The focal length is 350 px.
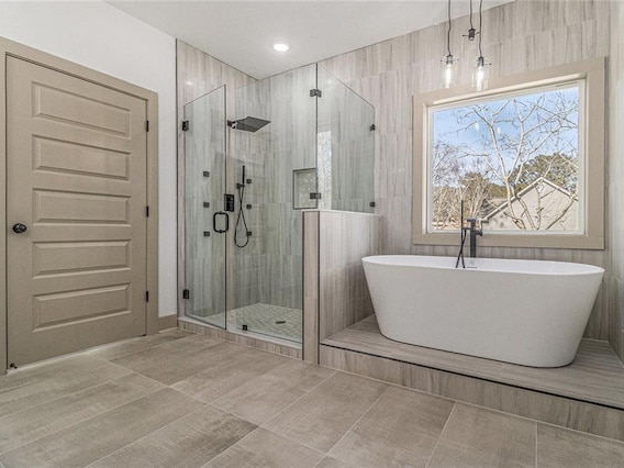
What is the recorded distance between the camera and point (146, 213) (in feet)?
10.5

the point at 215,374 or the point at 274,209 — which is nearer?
the point at 215,374

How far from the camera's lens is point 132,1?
9.43ft

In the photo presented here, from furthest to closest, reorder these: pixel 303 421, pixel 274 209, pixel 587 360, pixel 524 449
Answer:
pixel 274 209, pixel 587 360, pixel 303 421, pixel 524 449

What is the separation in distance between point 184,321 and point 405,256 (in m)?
2.15

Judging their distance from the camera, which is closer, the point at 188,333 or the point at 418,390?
the point at 418,390

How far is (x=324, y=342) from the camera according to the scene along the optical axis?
247 centimetres

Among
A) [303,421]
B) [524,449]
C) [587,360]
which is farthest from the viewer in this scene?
[587,360]

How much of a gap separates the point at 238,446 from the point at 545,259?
2469 millimetres

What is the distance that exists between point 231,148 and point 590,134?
9.07 ft

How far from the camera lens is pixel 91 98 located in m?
2.81

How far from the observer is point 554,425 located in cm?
166

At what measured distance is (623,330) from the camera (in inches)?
80.3

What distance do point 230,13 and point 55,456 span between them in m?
3.15

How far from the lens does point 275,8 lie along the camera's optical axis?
9.47 ft

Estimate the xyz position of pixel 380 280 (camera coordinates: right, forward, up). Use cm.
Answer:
(49, 246, -33)

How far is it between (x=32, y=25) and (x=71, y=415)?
2.54 m

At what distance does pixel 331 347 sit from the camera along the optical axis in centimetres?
241

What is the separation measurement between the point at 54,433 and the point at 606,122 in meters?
3.74

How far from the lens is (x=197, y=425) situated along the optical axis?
5.65 feet

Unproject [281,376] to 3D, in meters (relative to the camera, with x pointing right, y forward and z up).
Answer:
(-0.19, 2.28, -0.92)

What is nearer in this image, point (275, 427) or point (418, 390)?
point (275, 427)

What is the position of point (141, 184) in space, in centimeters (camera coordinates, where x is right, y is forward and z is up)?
(-149, 315, 44)
